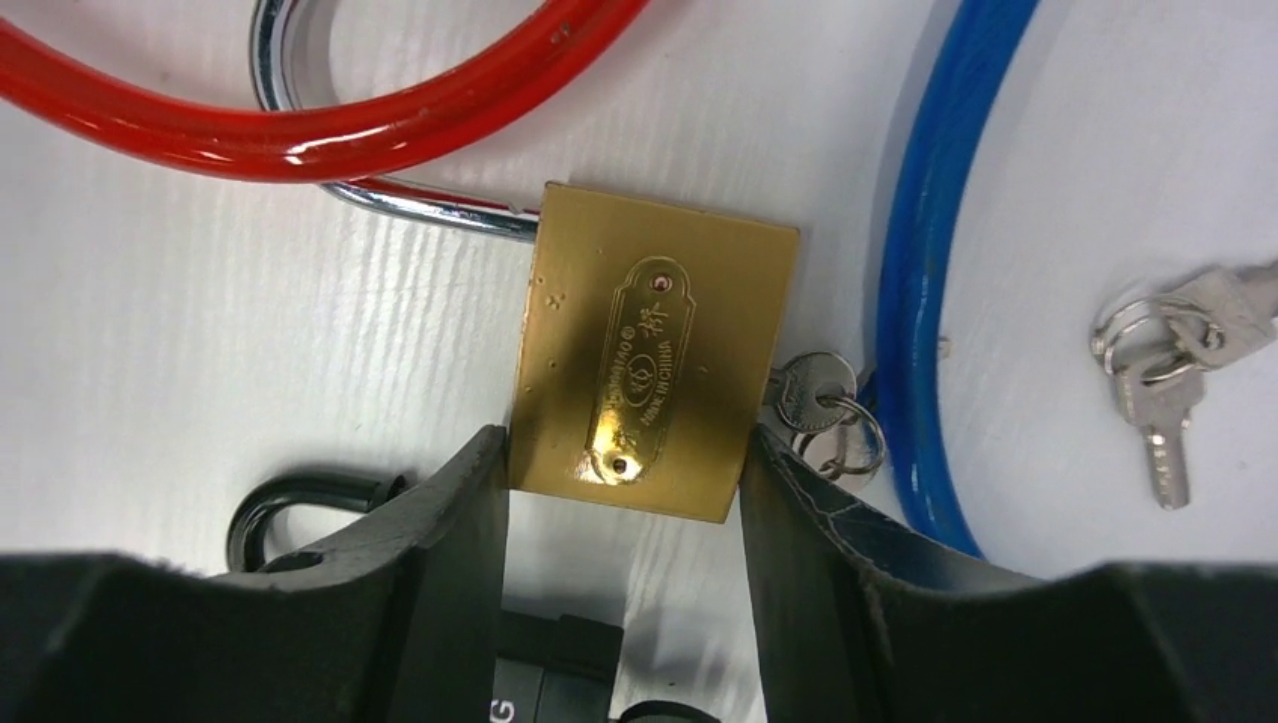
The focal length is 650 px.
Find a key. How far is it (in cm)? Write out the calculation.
Pixel: (1236, 300)
Opposite edges: (1210, 269), (1250, 353)
Span in pixels = √((1250 - 1210)² + (353 - 269)²) = 93 px
True span ≈ 1.9 cm
Distance = focal length × true span / span in pixels = 650 × 1.9 / 93 = 13.3 cm
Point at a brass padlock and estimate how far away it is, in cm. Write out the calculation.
Pixel: (659, 285)
Opposite edges: (619, 506), (673, 206)
Span in pixels = √((673 - 619)² + (506 - 206)²) = 305 px
True span ≈ 6.4 cm
Distance = focal length × true span / span in pixels = 650 × 6.4 / 305 = 13.6 cm
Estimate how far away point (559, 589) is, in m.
0.168
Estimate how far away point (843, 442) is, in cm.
14.8
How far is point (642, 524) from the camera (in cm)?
16.2
